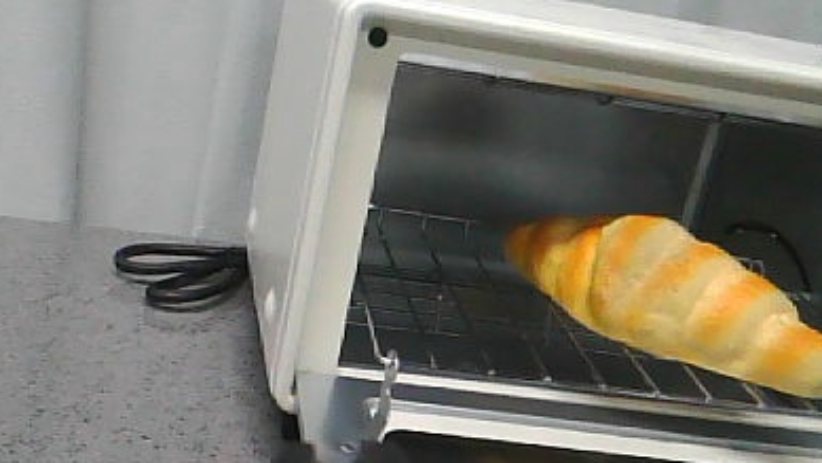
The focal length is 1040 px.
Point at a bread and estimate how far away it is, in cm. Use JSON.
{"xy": [632, 275], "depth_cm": 44.2}
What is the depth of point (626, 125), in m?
0.664
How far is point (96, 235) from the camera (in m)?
0.677
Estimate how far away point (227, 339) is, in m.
0.561
